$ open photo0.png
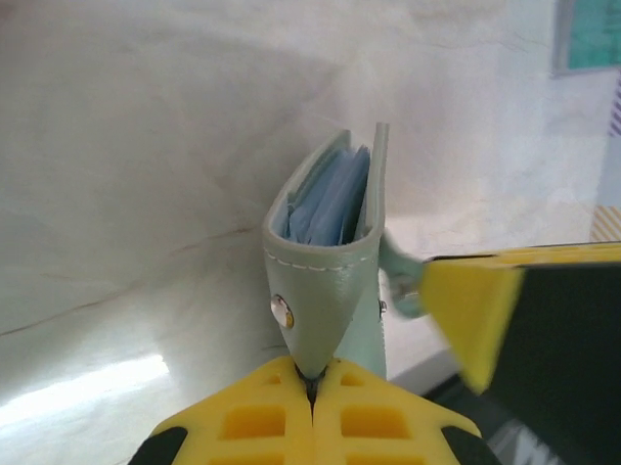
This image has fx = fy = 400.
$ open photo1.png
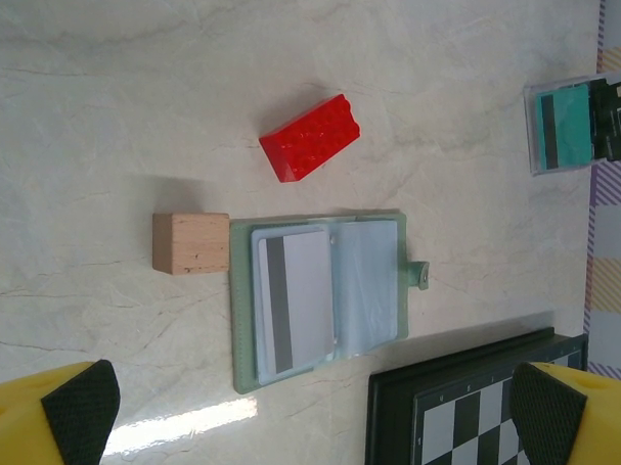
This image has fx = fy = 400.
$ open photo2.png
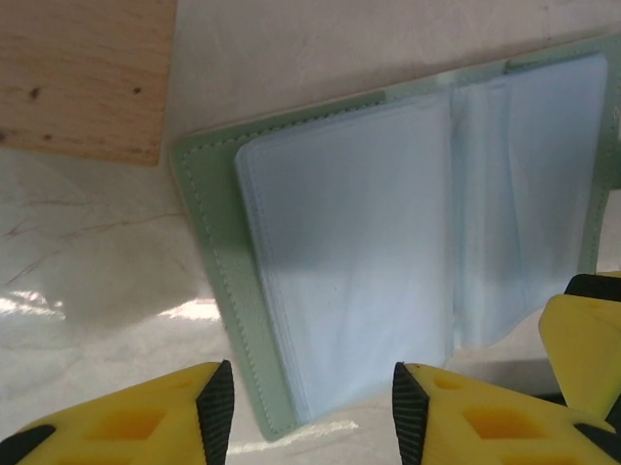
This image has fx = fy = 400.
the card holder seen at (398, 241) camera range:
12 cm.
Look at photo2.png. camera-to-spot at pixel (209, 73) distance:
9 cm.
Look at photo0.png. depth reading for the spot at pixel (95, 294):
10 cm.
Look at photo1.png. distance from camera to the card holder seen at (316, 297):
27 cm.
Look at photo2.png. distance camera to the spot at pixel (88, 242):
9 cm.
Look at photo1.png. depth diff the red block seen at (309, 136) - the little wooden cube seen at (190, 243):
6 cm.
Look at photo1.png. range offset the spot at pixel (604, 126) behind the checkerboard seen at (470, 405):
12 cm.
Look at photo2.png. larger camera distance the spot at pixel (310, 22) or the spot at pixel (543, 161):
The spot at pixel (543, 161).
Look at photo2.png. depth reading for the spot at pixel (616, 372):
10 cm.
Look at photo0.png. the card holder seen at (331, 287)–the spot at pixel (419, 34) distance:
14 cm.
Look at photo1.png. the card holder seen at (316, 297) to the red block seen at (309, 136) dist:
11 cm.
